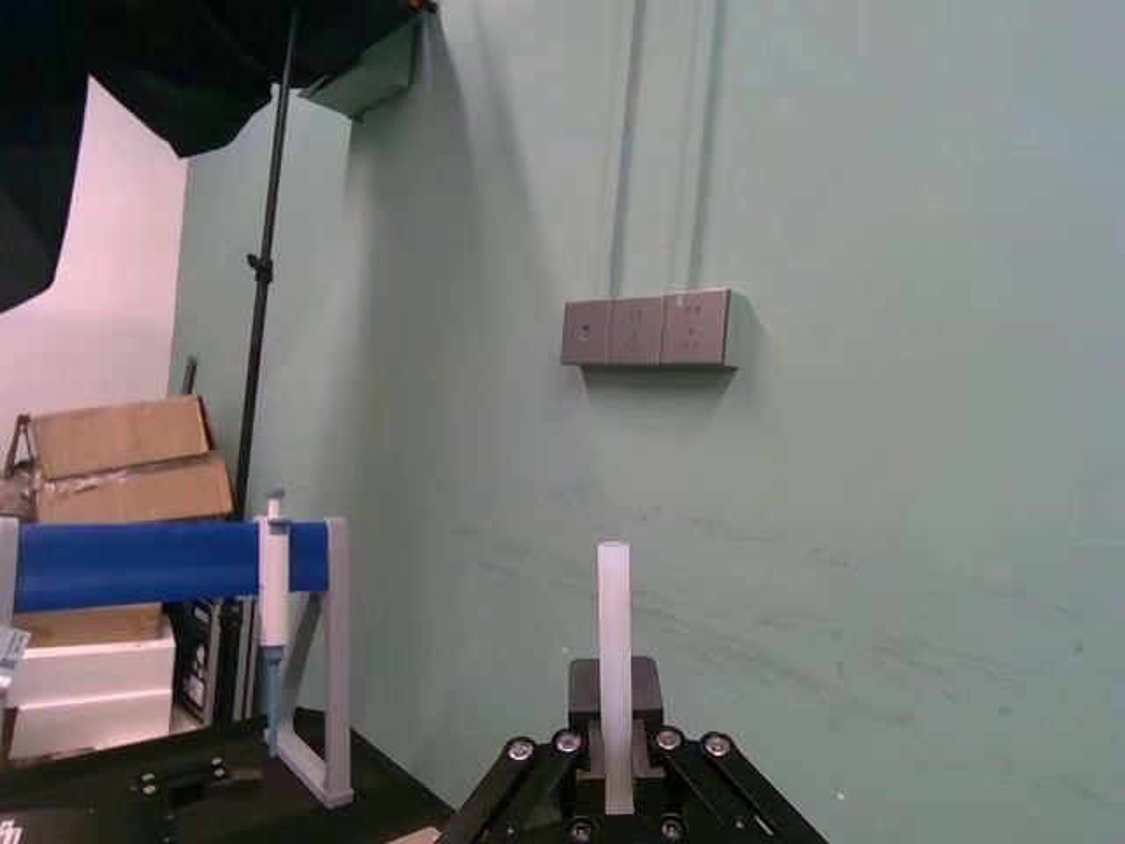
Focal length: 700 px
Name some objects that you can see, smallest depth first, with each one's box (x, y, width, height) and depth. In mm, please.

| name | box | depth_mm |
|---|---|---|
| white plastic stand | [0, 517, 19, 109] | 525 |
| blue roll | [14, 522, 315, 90] | 546 |
| white plastic stand | [278, 519, 75, 288] | 677 |
| black cloth | [0, 0, 417, 311] | 1108 |
| white box | [7, 621, 167, 86] | 1473 |
| cardboard box | [0, 621, 176, 149] | 1482 |
| white box | [9, 688, 163, 70] | 1507 |
| cardboard box | [12, 603, 150, 51] | 1571 |
| cardboard box | [30, 396, 181, 84] | 1581 |
| cardboard box | [37, 452, 195, 70] | 1665 |

